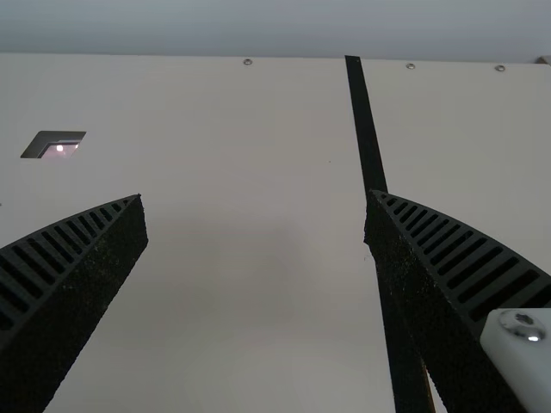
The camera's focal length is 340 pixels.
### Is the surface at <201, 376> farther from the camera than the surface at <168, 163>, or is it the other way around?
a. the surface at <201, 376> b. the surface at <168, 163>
b.

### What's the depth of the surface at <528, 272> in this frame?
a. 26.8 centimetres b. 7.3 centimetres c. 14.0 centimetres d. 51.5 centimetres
b.

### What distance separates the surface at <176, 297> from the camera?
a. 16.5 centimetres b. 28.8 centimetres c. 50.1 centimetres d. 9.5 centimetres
b.

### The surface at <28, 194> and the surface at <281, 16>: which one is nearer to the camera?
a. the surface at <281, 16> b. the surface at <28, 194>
b.

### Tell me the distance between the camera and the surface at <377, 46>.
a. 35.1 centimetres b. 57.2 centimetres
b.

